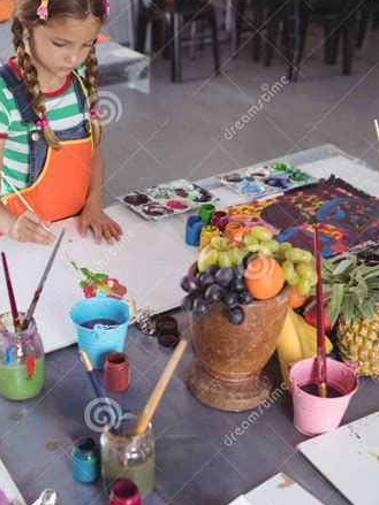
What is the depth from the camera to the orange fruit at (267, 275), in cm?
112.1
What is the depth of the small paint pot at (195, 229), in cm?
171.1
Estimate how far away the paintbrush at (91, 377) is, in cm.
109.8
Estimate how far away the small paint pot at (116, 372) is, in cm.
125.7
